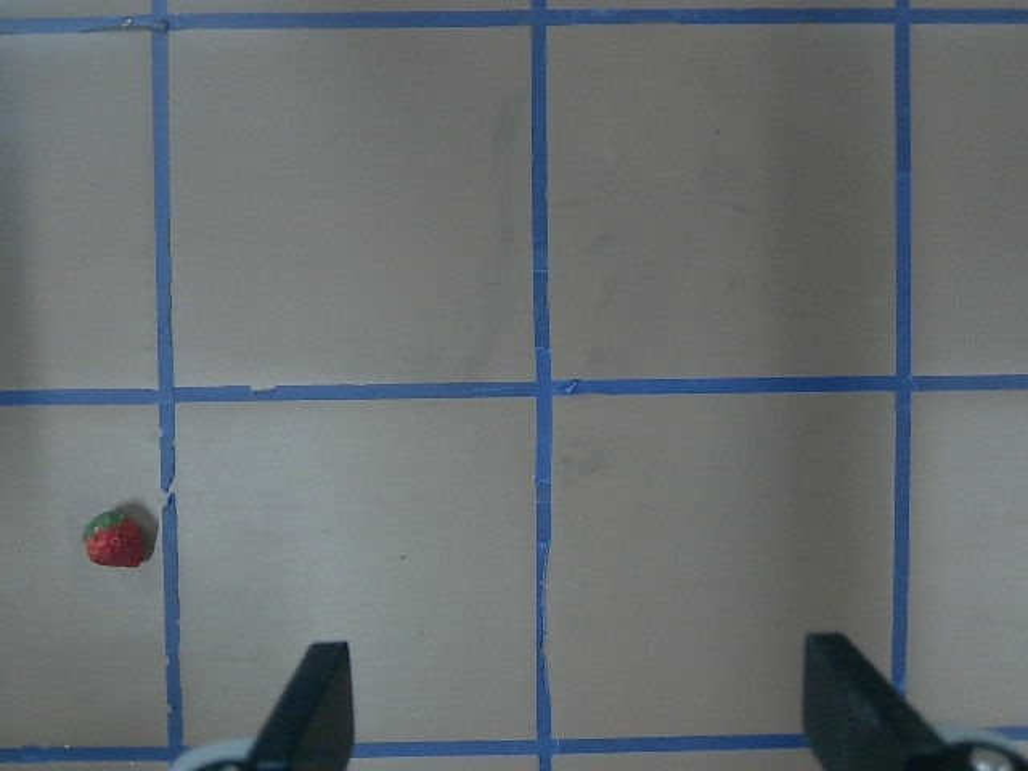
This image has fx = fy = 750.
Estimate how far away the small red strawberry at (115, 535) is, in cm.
46.4
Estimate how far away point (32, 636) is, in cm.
48.7
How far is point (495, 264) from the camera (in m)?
0.485
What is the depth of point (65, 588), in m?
0.486
